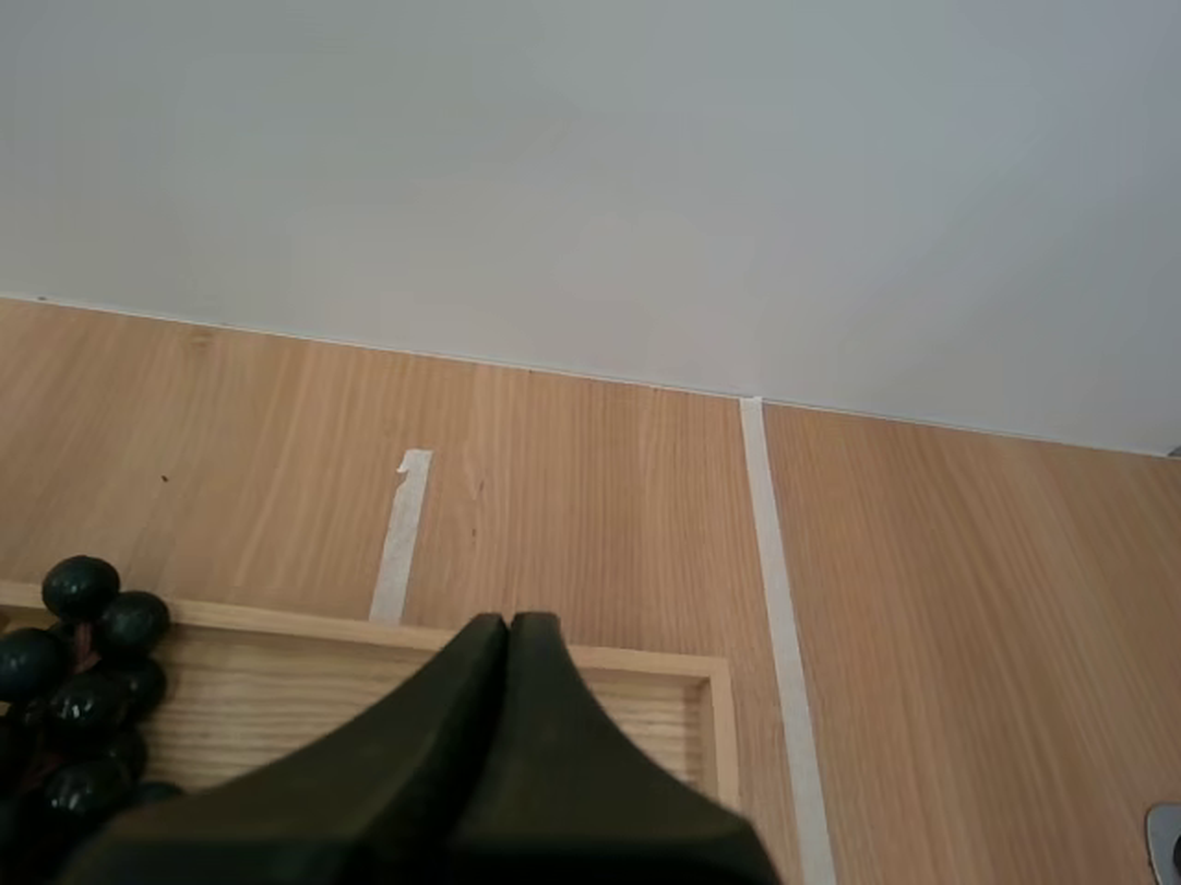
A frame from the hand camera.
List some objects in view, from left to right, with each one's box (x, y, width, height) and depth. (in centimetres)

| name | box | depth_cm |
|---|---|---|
| dark grape bunch | [0, 557, 183, 328] | 20.2 |
| wooden tray | [0, 581, 740, 227] | 24.4 |

